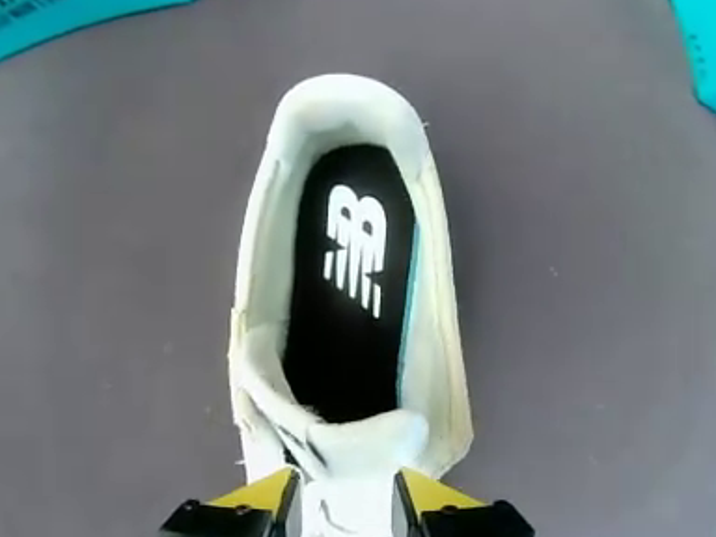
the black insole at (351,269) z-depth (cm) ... 18.1
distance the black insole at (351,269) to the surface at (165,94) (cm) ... 17.5
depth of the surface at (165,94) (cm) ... 21.9
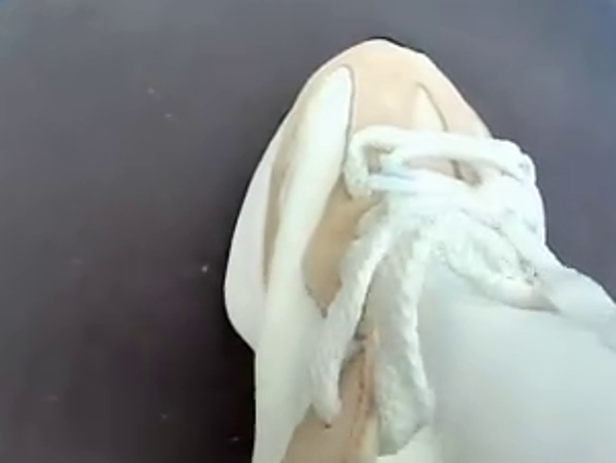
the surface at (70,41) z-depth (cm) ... 19.4
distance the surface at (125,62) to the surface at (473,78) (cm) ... 19.8
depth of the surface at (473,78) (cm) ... 24.7
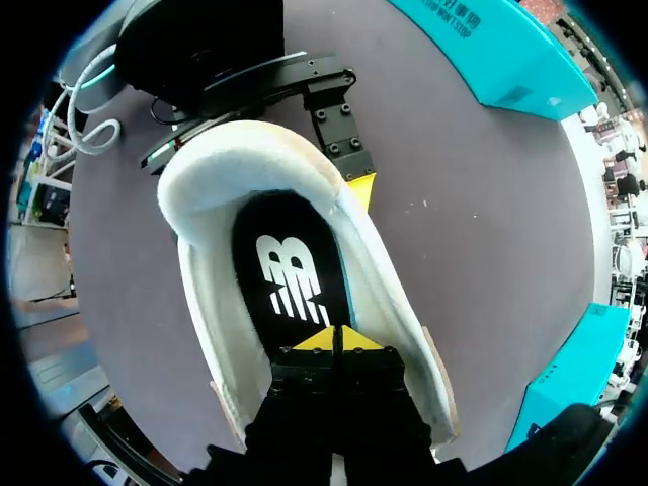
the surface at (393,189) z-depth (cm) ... 16.0
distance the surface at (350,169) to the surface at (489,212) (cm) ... 15.5
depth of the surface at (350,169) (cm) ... 10.3
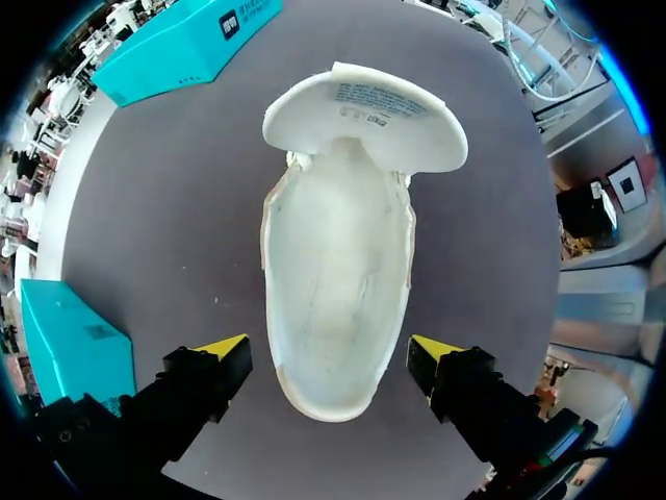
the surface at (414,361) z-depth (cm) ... 9.0
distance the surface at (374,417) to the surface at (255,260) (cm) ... 21.6
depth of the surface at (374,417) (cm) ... 19.6
